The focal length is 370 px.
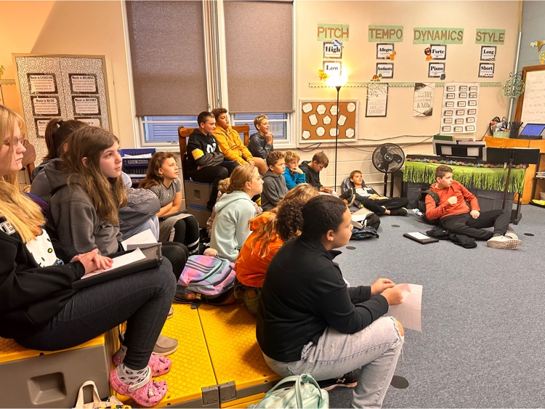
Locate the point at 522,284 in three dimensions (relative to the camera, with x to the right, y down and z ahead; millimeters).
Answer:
(1870, 599, 2805)

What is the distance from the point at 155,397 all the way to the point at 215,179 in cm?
248

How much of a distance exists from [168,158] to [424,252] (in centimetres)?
248

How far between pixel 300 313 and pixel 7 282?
0.94 metres

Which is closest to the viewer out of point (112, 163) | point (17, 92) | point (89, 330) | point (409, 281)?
point (89, 330)

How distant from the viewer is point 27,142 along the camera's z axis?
3.97 meters

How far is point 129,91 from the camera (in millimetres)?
4805

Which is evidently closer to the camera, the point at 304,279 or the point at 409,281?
the point at 304,279

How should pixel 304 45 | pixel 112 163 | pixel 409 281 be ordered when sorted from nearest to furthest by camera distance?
pixel 112 163
pixel 409 281
pixel 304 45

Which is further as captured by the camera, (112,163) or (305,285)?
(112,163)

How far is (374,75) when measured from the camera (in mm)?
5621

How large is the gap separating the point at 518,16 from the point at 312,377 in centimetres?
681

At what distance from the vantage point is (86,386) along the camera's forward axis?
1.31 metres

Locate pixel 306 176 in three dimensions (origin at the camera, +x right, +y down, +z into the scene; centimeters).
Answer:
(44, -36, 484)

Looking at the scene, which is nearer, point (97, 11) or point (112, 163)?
point (112, 163)

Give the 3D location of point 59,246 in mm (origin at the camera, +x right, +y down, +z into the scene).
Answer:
(-824, 163, 1452)

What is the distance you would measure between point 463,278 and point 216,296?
78.0 inches

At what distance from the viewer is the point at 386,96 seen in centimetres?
573

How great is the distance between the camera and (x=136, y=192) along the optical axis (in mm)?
2195

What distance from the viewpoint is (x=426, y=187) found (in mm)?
4965

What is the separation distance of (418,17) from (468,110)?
1661mm

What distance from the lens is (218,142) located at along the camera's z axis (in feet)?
13.3

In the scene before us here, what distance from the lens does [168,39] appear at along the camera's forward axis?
15.8ft
